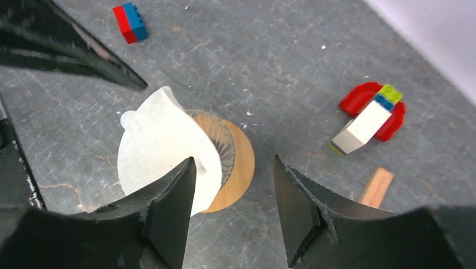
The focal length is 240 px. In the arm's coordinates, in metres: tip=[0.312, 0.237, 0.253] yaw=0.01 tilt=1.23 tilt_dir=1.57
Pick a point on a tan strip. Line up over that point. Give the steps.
Tan strip: pixel (377, 188)
Going straight down, the gripper lands at: (232, 190)
Gap right in the image ≈ 0.224 m
Gap up in the image ≈ 0.012 m
Image right, in the arm's axes = (cos(yaw), sin(yaw)) = (cos(0.01), sin(0.01)) = (1.000, 0.010)
Image up, in the arm's axes = (-sin(yaw), cos(yaw)) = (-0.010, 1.000)
Move = gap right × image right + gap up × image up = 0.224 × (1.000, 0.010) + 0.012 × (-0.010, 1.000) = (0.224, 0.014) m
Target = tip + move = (0.312, 0.237) + (0.224, 0.014) = (0.536, 0.251) m
Distance to move = √(0.224² + 0.014²) = 0.224 m
Lined up before the move (within 0.02 m)? 0.224 ≥ 0.02, so no
